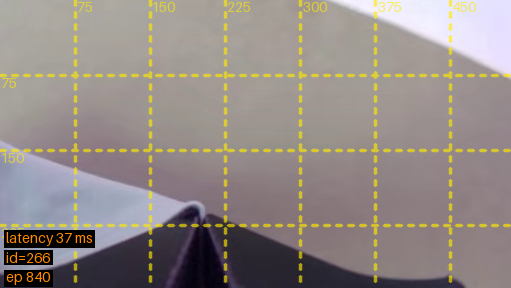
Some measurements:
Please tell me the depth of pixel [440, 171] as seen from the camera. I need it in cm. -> About 17.9 cm.
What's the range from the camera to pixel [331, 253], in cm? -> About 15.4 cm.
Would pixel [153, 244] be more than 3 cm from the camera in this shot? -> Yes.
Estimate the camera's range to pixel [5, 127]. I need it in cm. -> About 15.4 cm.
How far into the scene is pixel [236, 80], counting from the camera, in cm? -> About 18.4 cm.
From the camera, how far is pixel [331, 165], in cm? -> About 17.2 cm.
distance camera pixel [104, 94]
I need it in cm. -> About 17.0 cm.
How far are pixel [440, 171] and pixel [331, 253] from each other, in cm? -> About 7.5 cm.
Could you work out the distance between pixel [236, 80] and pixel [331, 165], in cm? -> About 6.2 cm.
